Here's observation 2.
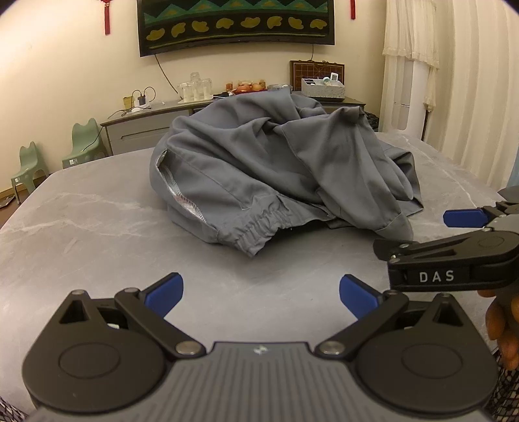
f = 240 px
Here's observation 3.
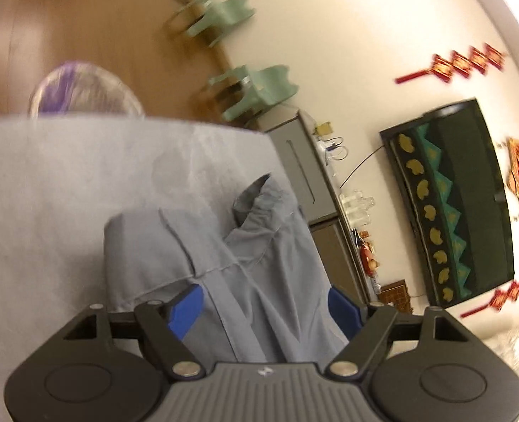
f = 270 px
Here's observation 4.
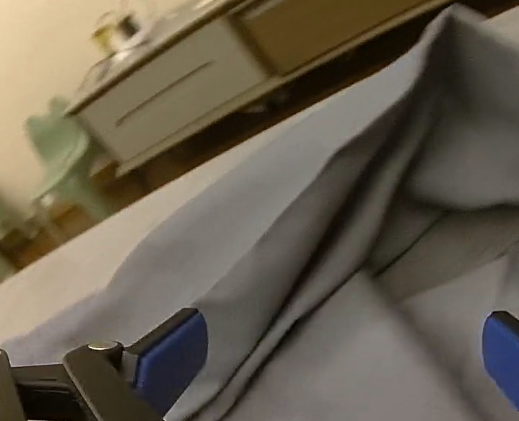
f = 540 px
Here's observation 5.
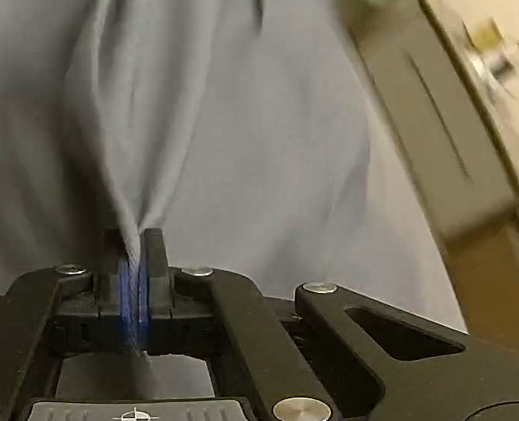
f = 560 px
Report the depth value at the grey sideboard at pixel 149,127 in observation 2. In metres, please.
1.418 metres
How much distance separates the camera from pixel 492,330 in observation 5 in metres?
1.334 metres
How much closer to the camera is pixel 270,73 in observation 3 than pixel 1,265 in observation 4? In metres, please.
0.622 metres
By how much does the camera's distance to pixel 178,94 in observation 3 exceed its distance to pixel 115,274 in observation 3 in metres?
1.104 metres
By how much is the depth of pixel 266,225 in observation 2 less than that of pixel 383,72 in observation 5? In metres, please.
1.316 metres
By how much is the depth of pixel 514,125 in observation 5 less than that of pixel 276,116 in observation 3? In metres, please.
0.274 metres
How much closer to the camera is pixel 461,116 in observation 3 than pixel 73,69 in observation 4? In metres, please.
0.608 metres
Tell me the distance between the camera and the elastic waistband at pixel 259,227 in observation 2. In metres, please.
0.261 metres
